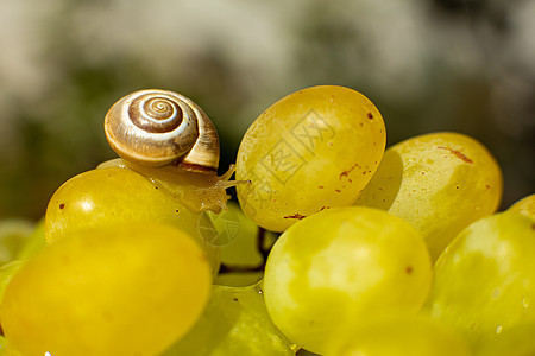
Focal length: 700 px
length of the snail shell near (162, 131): 1.5 cm.
